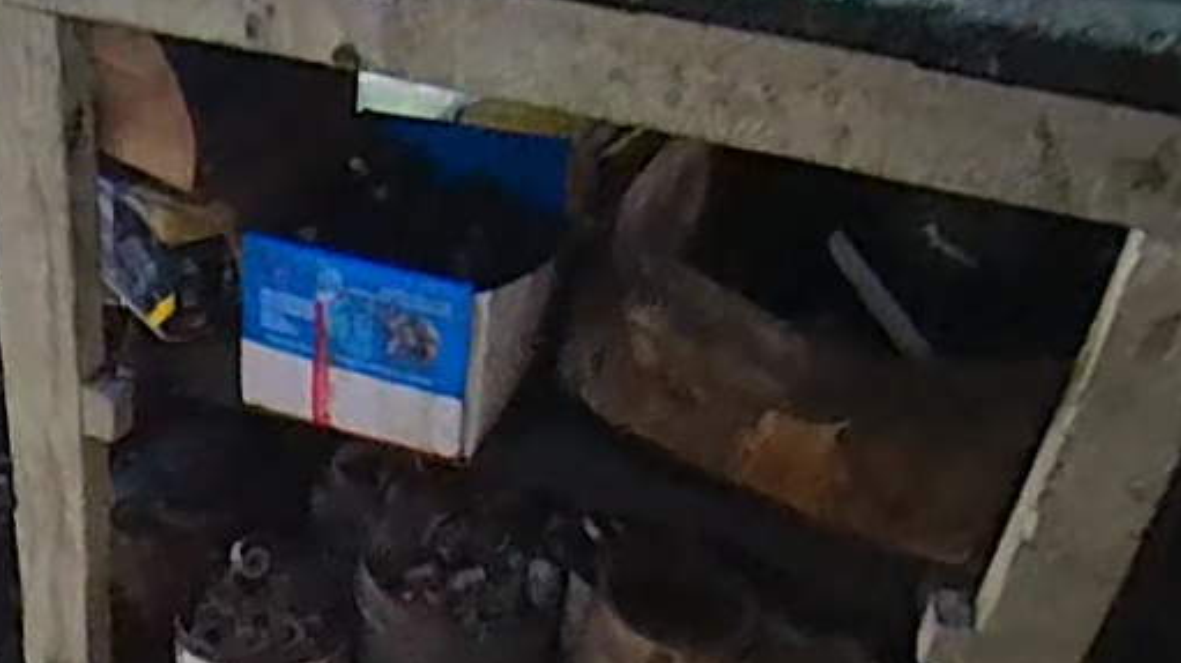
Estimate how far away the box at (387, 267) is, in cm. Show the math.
Opposite edges: (407, 116), (407, 449)
True size ≈ 26.3 cm
Size in the image = 449 − 116 = 333 px
Focal length ≈ 1350 px
Distance = focal length × true size / size in the image = 1350 × 26.3 / 333 = 106.6 cm
